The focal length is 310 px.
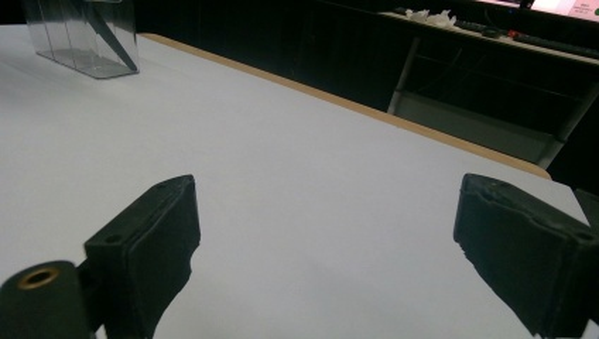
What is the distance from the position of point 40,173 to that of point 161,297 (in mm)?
207

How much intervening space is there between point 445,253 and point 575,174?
180.5 centimetres

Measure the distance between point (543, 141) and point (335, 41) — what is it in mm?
1135

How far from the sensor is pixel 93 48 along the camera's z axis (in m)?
0.352

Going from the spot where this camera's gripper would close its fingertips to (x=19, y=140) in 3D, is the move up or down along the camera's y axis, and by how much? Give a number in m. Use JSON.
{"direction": "up", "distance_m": 0.029}

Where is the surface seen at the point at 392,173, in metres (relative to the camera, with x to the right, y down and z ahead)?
(0.092, 0.004, 0.304)

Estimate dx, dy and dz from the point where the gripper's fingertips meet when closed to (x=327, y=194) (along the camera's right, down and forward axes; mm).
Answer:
(14, 14, 142)

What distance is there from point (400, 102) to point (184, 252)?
1.784m

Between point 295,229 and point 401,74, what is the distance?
1.583 meters

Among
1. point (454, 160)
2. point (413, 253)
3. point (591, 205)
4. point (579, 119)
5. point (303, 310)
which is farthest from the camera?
point (591, 205)

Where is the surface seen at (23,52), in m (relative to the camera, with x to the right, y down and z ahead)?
(-0.354, -0.150, 0.393)

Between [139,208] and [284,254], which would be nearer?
[139,208]

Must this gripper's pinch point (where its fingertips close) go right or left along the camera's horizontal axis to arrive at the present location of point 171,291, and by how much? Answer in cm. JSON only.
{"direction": "left", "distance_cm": 4.1}

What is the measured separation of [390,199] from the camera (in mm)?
264

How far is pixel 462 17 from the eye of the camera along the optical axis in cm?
138.8

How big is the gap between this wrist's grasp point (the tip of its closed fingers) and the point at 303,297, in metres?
0.086

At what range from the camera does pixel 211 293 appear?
0.530 ft

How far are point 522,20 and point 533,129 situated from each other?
0.516m

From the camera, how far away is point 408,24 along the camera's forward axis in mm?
1054

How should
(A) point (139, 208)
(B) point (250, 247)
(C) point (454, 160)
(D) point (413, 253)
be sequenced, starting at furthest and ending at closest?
(C) point (454, 160) > (D) point (413, 253) > (B) point (250, 247) > (A) point (139, 208)

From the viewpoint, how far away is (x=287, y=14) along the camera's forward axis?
1493 mm

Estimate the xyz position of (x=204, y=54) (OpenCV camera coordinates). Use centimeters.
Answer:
(-18.9, -23.0, 61.1)

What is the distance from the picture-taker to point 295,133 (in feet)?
1.118

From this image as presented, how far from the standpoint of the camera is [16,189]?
0.196 metres

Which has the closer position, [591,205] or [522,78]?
[522,78]

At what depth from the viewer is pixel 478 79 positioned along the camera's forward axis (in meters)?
1.508
